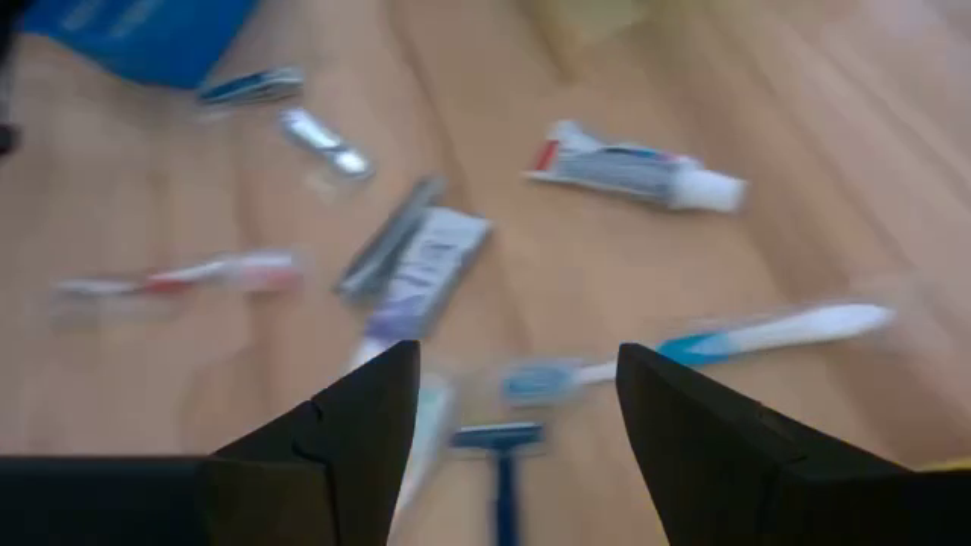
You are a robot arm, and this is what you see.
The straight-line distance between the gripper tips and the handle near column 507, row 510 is twelve centimetres.
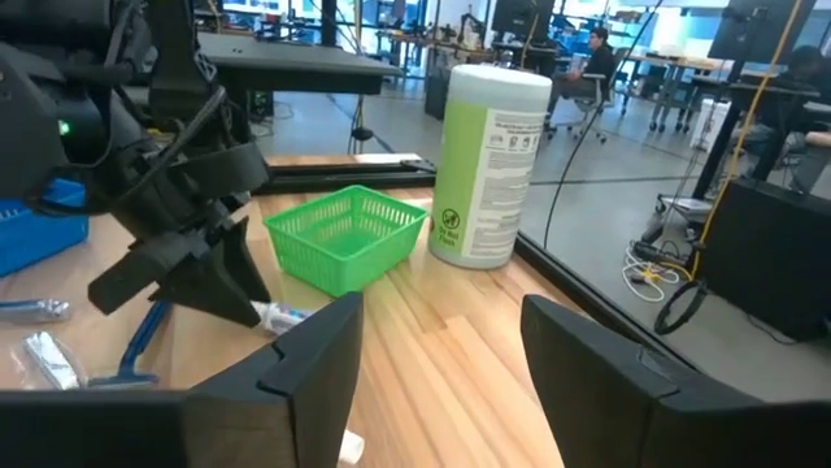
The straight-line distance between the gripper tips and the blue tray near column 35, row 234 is forty-five centimetres.
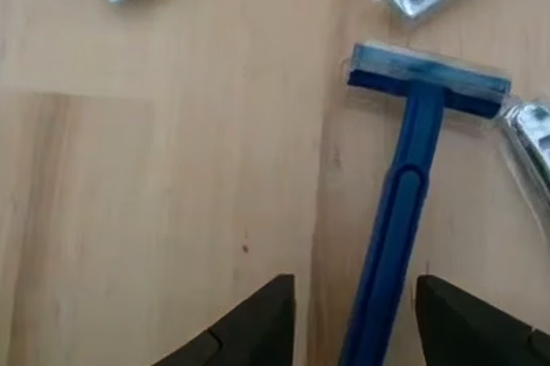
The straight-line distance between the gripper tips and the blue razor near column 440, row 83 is six centimetres.
